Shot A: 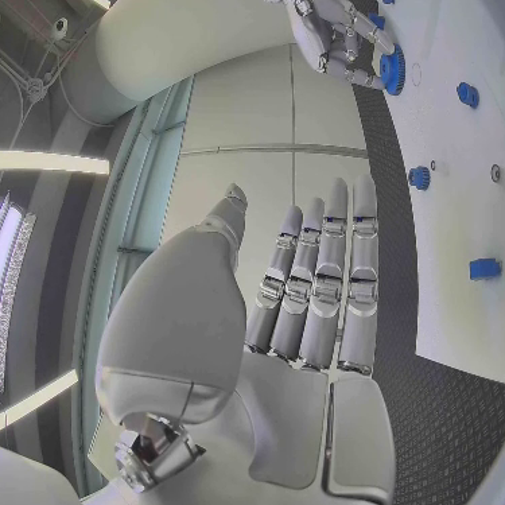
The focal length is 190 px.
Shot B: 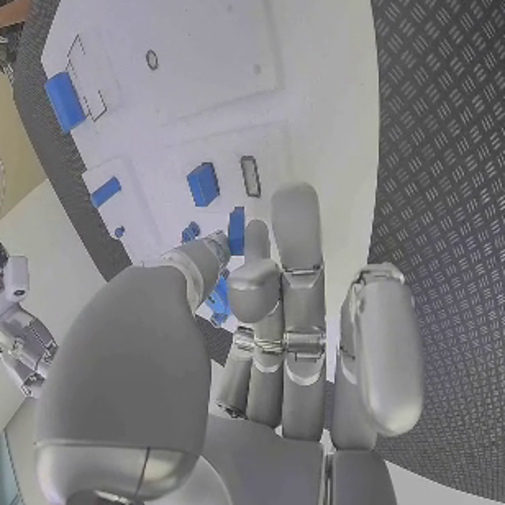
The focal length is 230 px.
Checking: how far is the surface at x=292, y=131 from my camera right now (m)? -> 0.12
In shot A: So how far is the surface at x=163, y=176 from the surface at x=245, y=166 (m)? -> 0.96
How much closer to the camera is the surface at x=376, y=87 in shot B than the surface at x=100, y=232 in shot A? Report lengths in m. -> 1.15
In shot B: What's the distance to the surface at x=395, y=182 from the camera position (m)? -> 0.11
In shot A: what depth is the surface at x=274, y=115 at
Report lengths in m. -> 1.04
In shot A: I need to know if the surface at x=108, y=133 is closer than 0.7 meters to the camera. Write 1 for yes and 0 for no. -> 0
